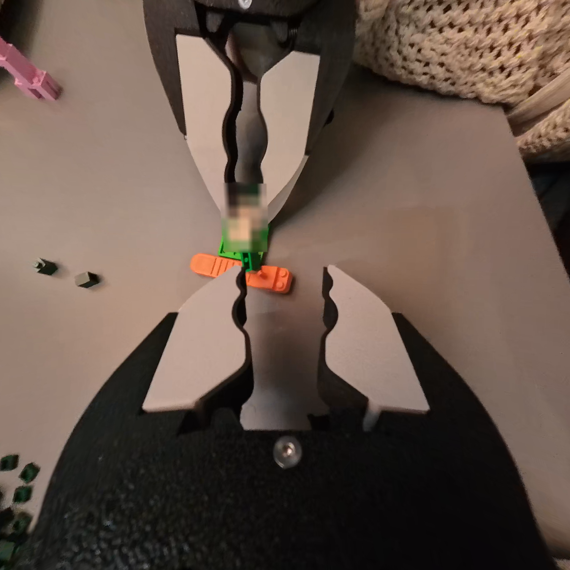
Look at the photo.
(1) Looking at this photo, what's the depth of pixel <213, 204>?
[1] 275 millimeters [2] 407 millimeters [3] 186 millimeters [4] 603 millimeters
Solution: [3]
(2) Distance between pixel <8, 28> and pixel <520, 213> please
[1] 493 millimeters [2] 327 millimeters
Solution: [1]
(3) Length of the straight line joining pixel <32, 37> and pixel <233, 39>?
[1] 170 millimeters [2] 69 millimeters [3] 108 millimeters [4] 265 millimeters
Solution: [4]
